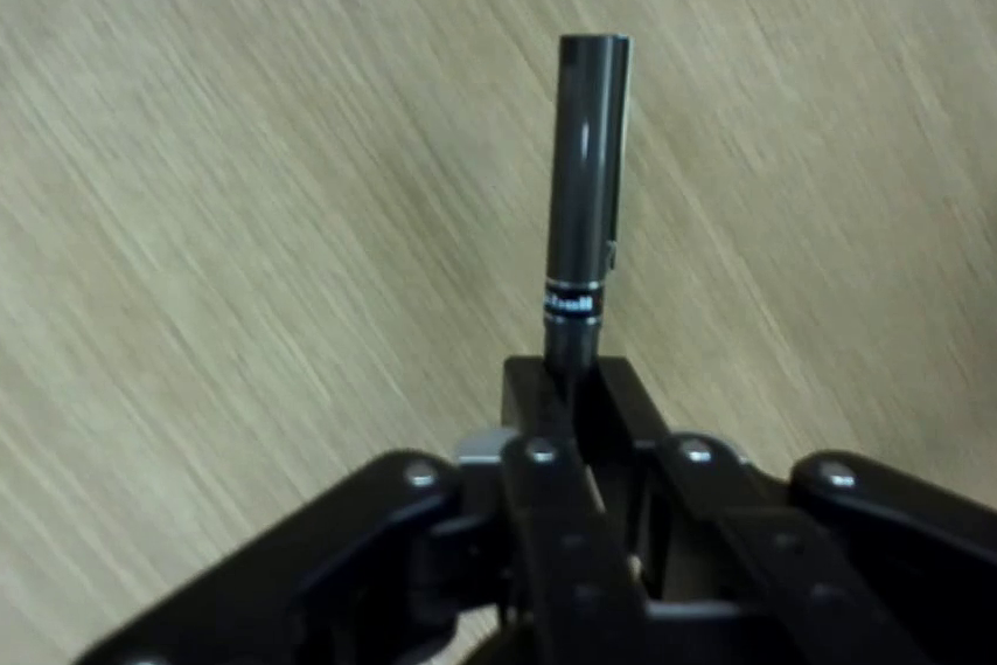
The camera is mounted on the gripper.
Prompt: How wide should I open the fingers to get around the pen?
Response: 1.2cm

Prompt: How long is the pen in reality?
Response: 6.3cm

